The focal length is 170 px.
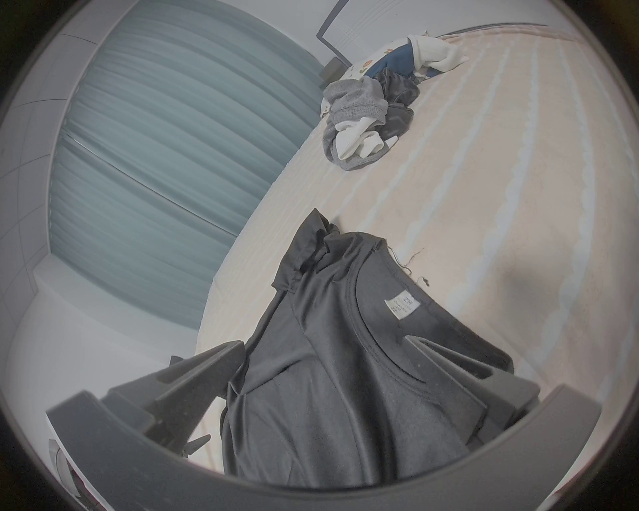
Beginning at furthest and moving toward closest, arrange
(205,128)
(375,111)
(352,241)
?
1. (205,128)
2. (375,111)
3. (352,241)

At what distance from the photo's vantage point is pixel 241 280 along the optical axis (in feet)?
1.97

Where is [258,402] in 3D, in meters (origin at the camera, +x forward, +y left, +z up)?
(0.226, 0.101, -0.246)

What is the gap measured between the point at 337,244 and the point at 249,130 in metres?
1.47

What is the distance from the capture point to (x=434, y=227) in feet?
0.51

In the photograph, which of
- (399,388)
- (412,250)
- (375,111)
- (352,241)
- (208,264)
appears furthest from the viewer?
(208,264)

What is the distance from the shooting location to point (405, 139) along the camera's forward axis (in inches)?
9.69

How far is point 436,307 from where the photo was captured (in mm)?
122

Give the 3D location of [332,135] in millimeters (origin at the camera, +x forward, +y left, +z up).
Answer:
(356, -32, 282)

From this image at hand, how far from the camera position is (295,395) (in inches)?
7.20

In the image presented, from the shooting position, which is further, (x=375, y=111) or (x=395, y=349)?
(x=375, y=111)

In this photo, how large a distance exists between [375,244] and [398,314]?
83 millimetres

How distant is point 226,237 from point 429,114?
5.623 feet

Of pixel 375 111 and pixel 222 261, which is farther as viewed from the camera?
pixel 222 261

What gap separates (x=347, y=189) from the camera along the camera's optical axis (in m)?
0.31

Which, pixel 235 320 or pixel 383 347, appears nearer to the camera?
pixel 383 347

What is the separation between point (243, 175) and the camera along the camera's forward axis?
4.298 ft

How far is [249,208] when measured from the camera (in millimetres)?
1479

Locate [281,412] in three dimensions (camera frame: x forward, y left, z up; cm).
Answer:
(18.4, 5.2, -21.4)

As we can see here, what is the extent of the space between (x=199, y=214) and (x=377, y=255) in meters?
1.67

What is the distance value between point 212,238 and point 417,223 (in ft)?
5.73

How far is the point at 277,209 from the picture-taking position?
25.37 inches

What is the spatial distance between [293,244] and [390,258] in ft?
0.50
